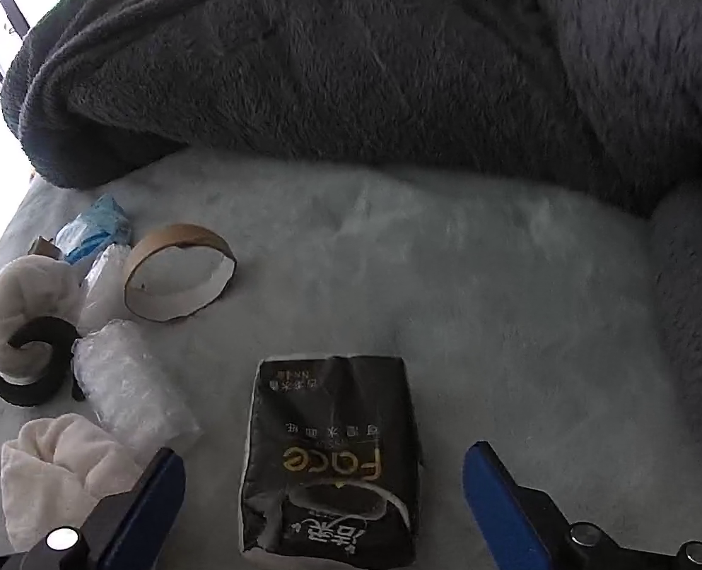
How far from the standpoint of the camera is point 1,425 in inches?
6.79

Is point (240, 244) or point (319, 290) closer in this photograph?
point (319, 290)

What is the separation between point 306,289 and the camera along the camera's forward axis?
0.200 metres

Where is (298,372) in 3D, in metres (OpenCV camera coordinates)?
(-0.018, 0.030, 0.148)

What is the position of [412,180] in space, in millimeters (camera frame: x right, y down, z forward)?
(37, -63, 254)

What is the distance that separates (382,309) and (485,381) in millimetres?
54

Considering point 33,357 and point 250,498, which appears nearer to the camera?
point 250,498

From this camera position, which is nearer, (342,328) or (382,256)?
(342,328)

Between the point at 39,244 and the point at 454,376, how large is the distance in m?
0.271

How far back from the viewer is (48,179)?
1.103ft

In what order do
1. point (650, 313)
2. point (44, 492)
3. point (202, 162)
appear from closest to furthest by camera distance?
1. point (44, 492)
2. point (650, 313)
3. point (202, 162)

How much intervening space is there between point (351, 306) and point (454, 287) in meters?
0.045

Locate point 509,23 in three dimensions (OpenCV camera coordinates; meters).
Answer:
(0.101, -0.167, 0.226)

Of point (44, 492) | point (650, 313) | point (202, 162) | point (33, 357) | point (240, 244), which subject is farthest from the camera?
point (202, 162)

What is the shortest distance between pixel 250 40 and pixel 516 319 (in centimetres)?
23.0

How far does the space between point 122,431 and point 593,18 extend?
10.22 inches

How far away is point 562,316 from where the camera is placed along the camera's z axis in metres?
0.164

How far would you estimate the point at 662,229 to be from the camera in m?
0.161

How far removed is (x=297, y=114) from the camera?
25.4 cm

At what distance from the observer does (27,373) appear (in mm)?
176

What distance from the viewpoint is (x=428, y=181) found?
0.250 m

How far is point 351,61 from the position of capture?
228 mm

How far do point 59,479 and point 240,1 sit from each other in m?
0.298
